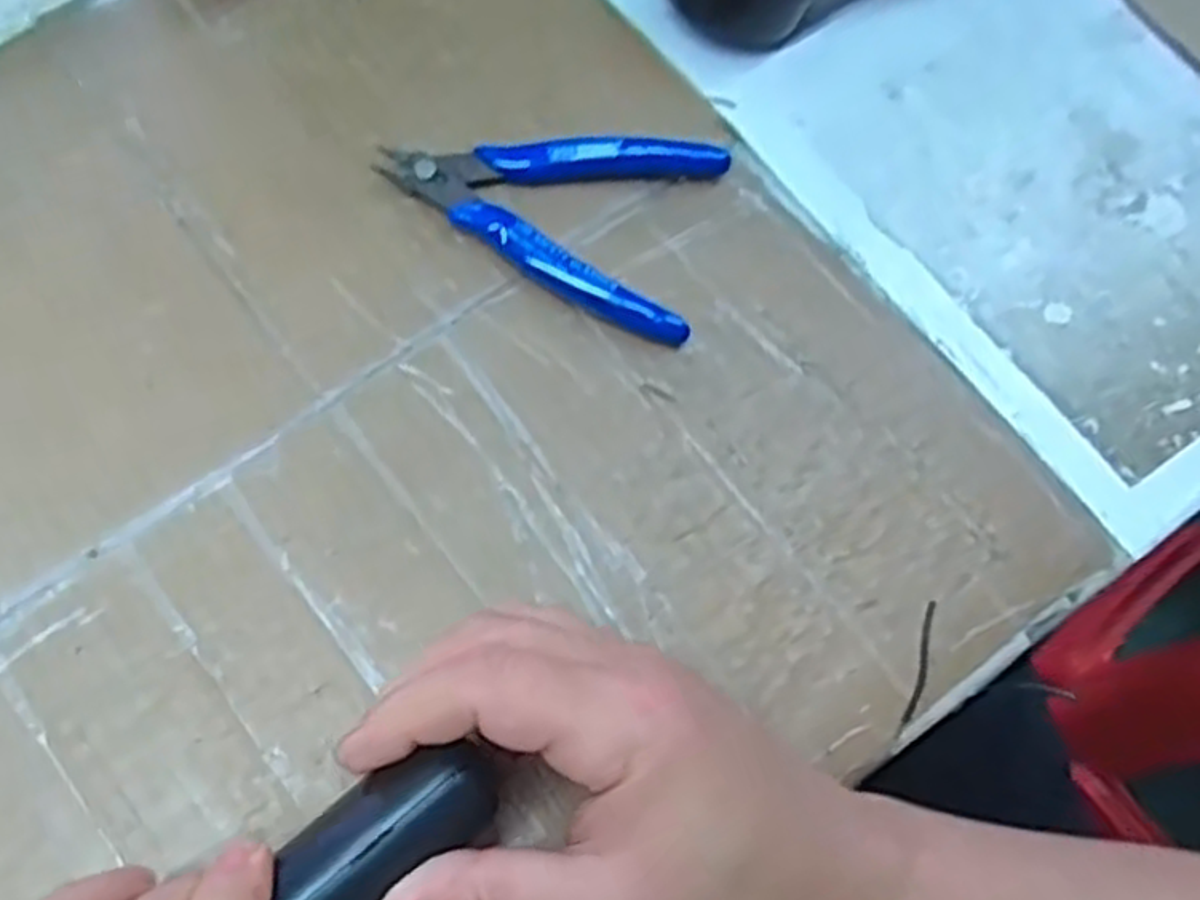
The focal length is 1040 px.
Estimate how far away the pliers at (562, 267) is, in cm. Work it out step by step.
Edge pixels: (380, 150), (685, 341)
True size across the view ≈ 12.8 cm
Size in the image = √((685 − 380)² + (341 − 150)²) = 360 px
Distance from the camera = focal length × true size ÷ size in the image = 1040 × 12.8 ÷ 360 = 37.0 cm
